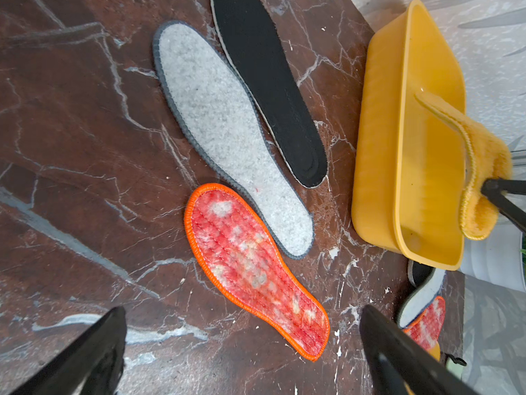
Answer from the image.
[request] How wide should I open the fingers to get around the red-orange insole at (255, 267), in centimetres? No need to be exact. Don't use digits.
[reply] seven centimetres
[request] How far does the red-orange insole at (255, 267) lie from the point of view of this shot, in centimetres? No need to be exact. Don't use digits.
[reply] twenty-three centimetres
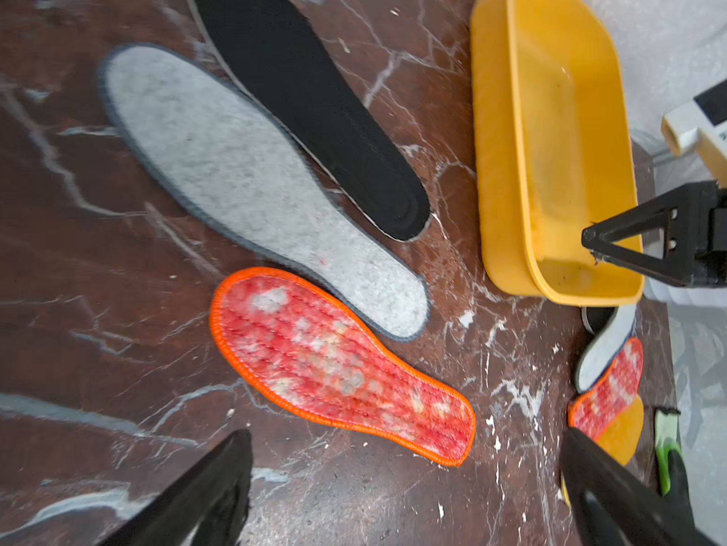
[request] How far does the table at (68, 283) lie from the point of view of this shot, in centimetres? No need to be exact. Don't use digits.
[reply] sixteen centimetres
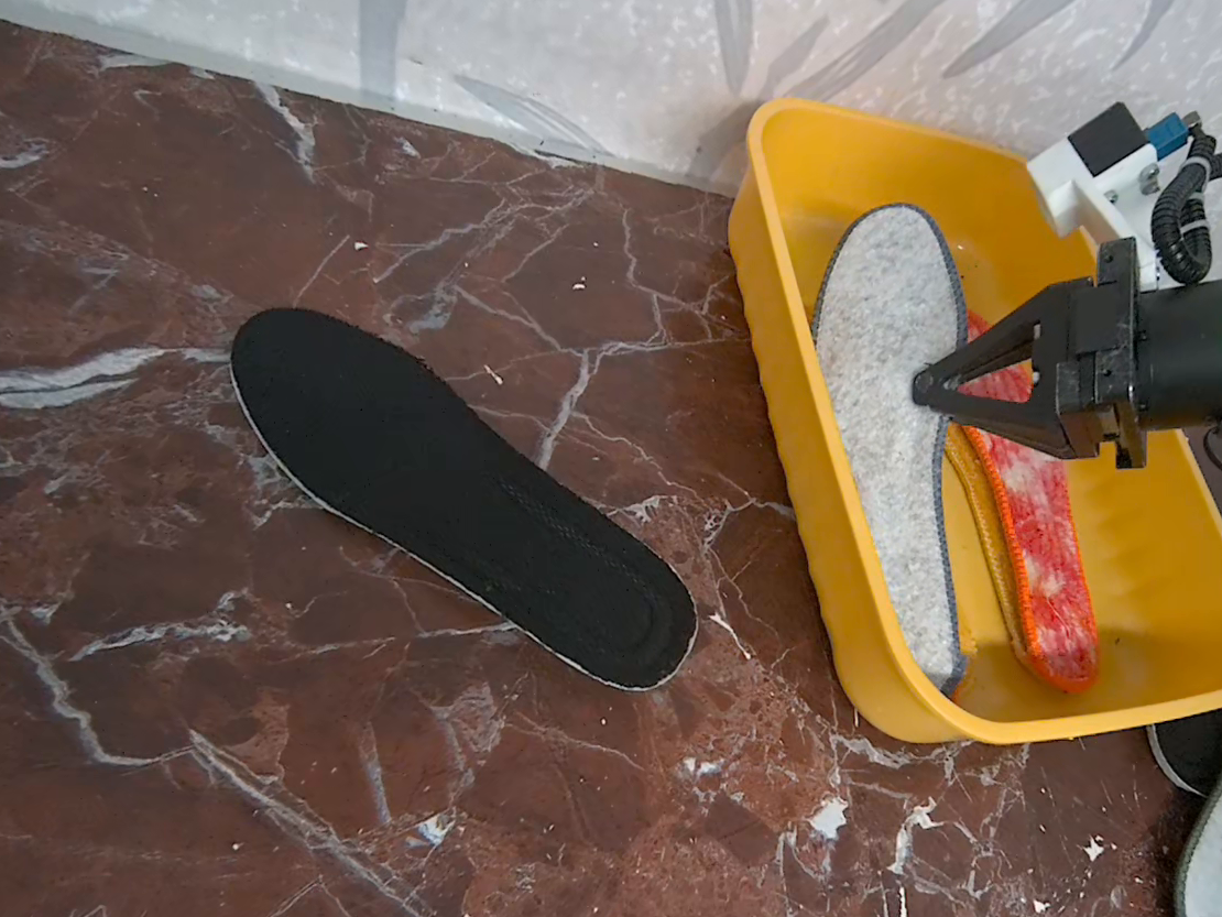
[request] How far does the yellow storage box at (1145, 570) lie from the point of view of this shot, in centimetres? No need to be exact. Don't use digits.
[reply] forty-five centimetres
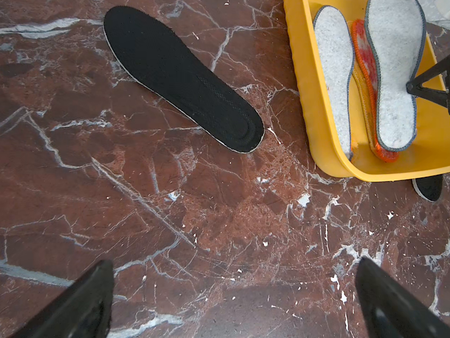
[request] How far does the grey insole at (393, 63) lie from the point of view of this shot, in centimetres? No need to be exact. Don't use digits.
[reply] thirty-seven centimetres
